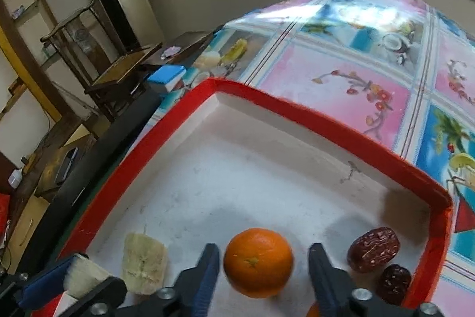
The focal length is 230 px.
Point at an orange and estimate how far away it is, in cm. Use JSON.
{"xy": [257, 260], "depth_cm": 10.0}
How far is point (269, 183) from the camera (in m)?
0.151
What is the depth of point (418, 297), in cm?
8.9
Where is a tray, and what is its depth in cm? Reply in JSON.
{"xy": [234, 159], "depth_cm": 16.3}
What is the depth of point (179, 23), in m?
1.258
